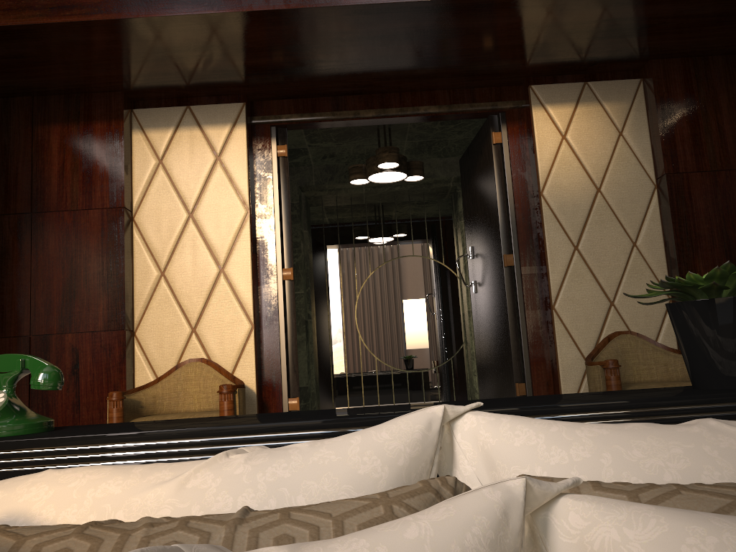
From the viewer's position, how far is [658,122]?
3.23 metres

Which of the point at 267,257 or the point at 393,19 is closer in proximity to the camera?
the point at 393,19

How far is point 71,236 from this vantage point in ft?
10.3

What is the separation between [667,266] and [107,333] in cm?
280

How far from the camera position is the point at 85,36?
272 cm

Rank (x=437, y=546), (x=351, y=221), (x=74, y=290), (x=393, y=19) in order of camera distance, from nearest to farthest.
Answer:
(x=437, y=546) < (x=393, y=19) < (x=74, y=290) < (x=351, y=221)

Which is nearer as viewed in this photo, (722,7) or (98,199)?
(722,7)

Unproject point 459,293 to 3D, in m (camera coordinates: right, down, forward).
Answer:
(0.74, 0.14, 5.13)

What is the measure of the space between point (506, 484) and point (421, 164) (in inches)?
157

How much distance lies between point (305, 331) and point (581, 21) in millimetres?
2849

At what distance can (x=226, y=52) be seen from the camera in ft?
9.63

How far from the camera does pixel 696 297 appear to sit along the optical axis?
107 centimetres

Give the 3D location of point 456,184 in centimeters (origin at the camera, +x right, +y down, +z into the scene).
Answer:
(70, -73, 505)

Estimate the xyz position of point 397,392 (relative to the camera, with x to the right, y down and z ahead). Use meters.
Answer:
(0.23, 0.92, 5.02)

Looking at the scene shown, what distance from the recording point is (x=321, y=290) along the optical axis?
513 cm

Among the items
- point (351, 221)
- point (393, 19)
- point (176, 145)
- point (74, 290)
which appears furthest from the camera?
point (351, 221)

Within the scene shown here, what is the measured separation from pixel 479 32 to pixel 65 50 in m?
1.85

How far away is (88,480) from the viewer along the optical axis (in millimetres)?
687

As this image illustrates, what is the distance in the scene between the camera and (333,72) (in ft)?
10.5

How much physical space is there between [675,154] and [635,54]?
1.77ft

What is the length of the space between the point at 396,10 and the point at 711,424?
2.35 meters

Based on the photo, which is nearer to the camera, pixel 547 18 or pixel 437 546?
pixel 437 546

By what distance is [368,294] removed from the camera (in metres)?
5.13
